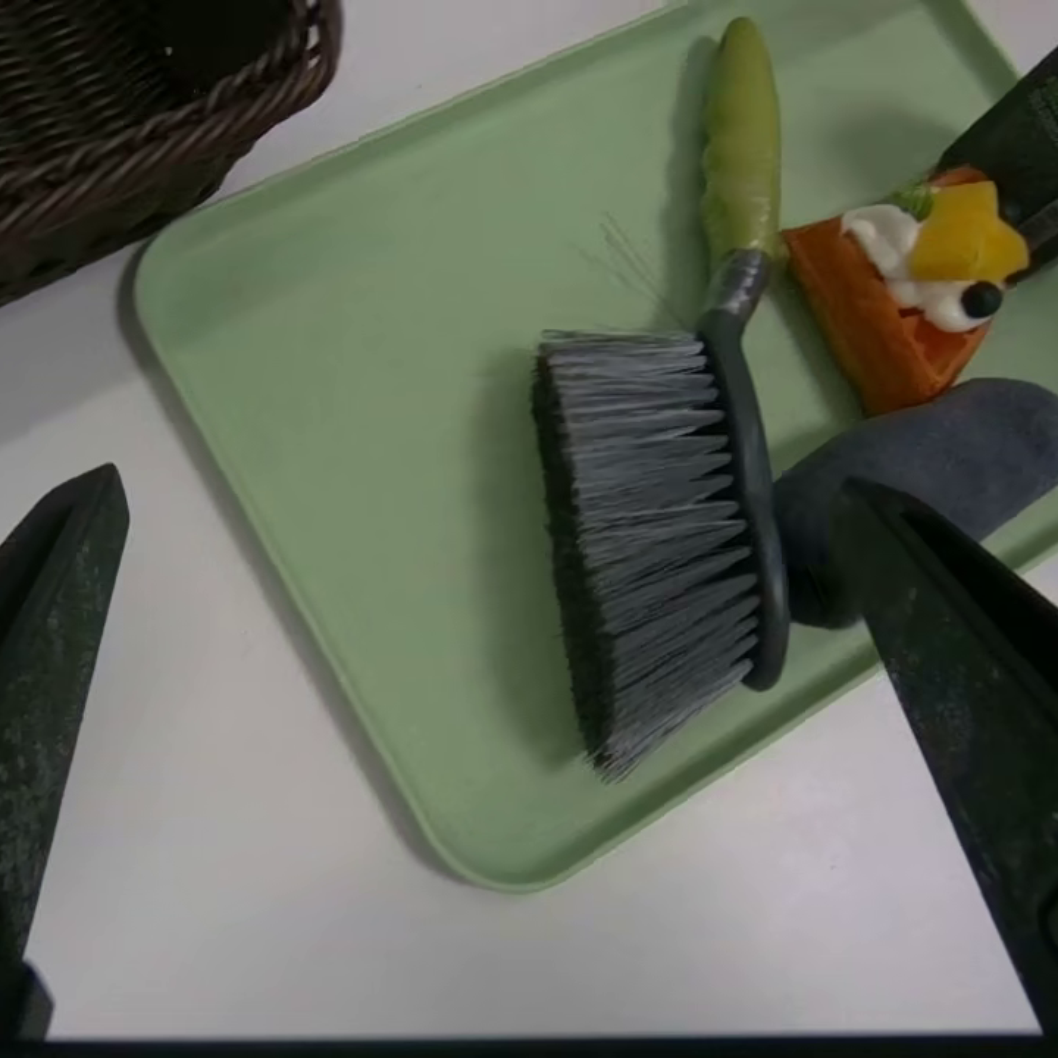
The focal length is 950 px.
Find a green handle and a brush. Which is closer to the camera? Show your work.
Green handle: at (741, 97), depth ≈ 37.1 cm
Brush: at (650, 431), depth ≈ 31.5 cm
Comparison: 31.5 < 37.1
Closer to the camera: brush
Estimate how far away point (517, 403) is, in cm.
35.8
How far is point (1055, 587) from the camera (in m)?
0.366
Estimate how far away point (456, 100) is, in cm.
37.3
